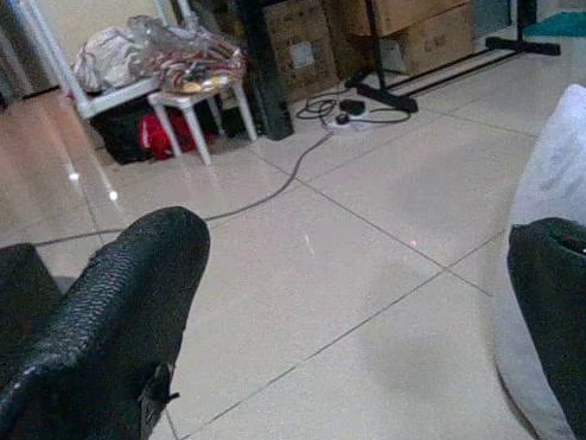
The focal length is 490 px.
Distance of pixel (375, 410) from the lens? That's 0.751 m.
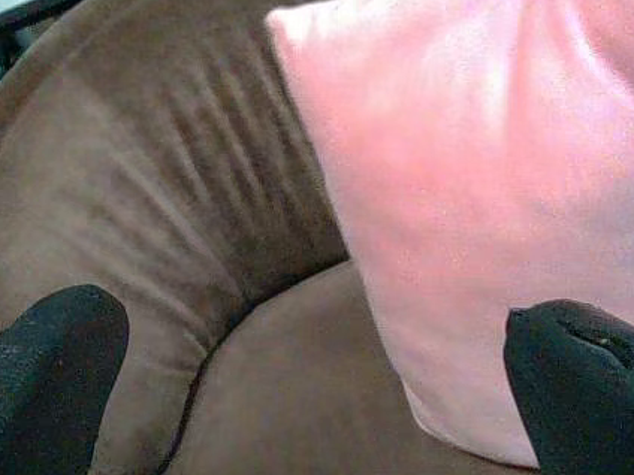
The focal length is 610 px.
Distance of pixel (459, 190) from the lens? That's 0.361 m.
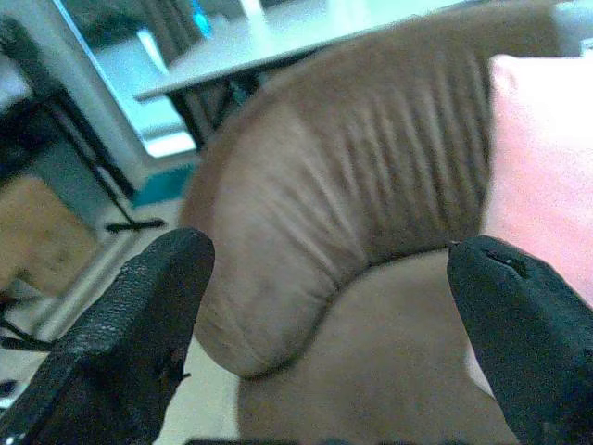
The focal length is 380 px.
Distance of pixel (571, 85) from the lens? That's 0.354 m.
